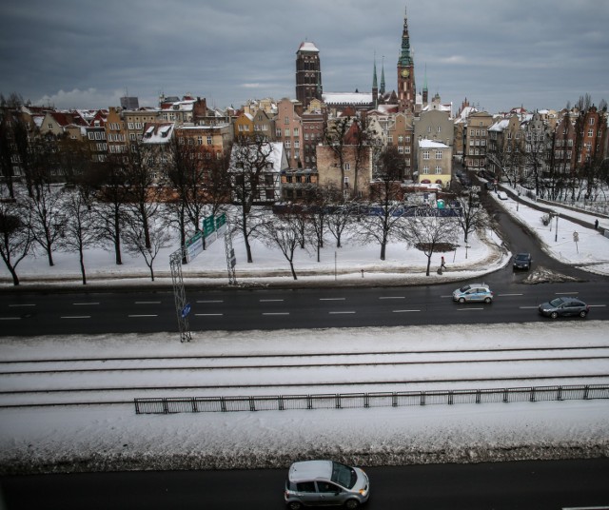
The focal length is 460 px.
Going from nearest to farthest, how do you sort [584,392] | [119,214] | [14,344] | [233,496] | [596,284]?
[233,496]
[584,392]
[14,344]
[596,284]
[119,214]

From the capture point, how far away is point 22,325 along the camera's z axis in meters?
30.5

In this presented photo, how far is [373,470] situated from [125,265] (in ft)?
112

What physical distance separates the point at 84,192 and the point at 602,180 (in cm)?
7704

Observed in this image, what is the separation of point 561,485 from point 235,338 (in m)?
17.8

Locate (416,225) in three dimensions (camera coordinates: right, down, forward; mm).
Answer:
(12034, -3124, 49406)

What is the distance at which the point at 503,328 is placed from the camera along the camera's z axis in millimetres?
28141

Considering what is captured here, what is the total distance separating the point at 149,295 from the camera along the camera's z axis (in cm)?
3638

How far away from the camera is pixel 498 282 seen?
37.7m

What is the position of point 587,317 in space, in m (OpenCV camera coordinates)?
(18.38, 4.05, 29.80)

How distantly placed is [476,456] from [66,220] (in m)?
40.2

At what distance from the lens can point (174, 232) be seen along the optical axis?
53188 mm

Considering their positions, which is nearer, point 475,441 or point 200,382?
point 475,441

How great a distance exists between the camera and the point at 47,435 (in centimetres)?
1916

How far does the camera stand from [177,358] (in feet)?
82.9

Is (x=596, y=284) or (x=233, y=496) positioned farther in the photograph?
(x=596, y=284)

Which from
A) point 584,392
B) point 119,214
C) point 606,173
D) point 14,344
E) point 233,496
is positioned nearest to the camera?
point 233,496

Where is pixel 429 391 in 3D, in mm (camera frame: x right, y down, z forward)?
(5507, 6010, 20203)

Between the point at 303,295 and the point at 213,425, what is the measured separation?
1706cm

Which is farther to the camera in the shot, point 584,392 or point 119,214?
point 119,214

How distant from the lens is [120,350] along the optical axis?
26.3m

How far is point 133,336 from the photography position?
28.1m

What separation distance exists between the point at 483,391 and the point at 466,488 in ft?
16.8
